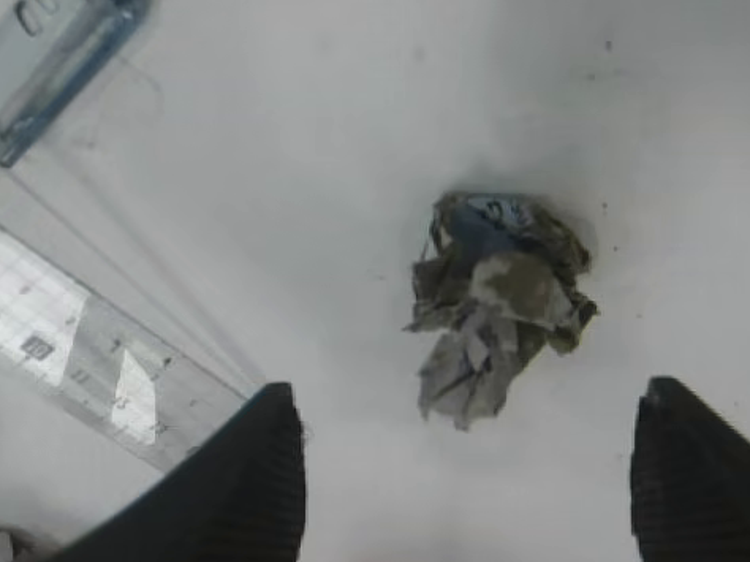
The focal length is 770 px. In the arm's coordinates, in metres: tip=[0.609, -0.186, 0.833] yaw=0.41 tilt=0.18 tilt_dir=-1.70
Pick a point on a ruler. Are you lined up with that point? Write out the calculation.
Ruler: pixel (37, 325)
Going straight down, the gripper lands at: (466, 372)
Gap right in the picture ≈ -0.089 m
Gap up in the picture ≈ -0.016 m, ignoring height (the point only appears above the landing spot because of the viewpoint)
Picture right, in the arm's axes = (cos(yaw), sin(yaw)) = (cos(0.41), sin(0.41)) = (0.917, 0.399)
Picture up, in the arm's axes = (-sin(yaw), cos(yaw)) = (-0.399, 0.917)
Move = gap right × picture right + gap up × picture up = -0.089 × (0.917, 0.399) + (-0.016) × (-0.399, 0.917) = (-0.075, -0.050) m
New position = tip + move = (0.609, -0.186) + (-0.075, -0.050) = (0.534, -0.236) m
Length of the move = √((-0.075)² + (-0.050)²) = 0.090 m
Lined up (within 0.02 m)? 0.090 ≥ 0.02, so no
